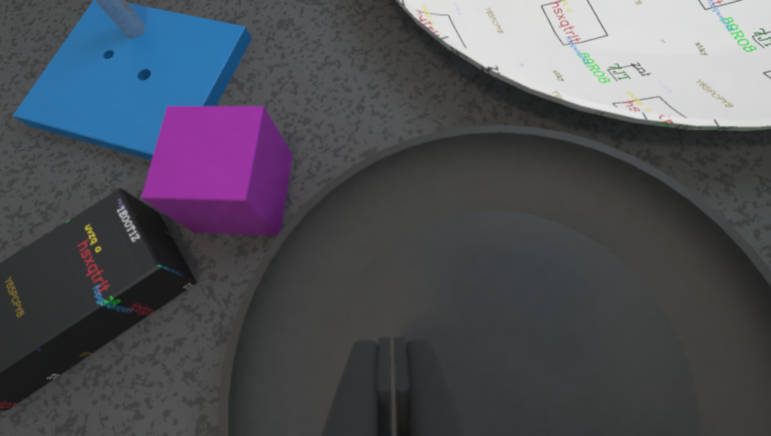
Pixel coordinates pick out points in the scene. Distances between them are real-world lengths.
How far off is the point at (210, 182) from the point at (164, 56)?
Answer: ~10 cm.
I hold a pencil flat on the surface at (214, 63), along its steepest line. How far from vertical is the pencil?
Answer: ~90 deg.
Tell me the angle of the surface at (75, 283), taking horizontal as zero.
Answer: ~0 deg.
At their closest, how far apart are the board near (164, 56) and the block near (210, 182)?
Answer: ~1 cm.
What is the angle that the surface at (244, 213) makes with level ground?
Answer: ~90 deg.
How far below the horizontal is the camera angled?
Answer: ~68 deg.
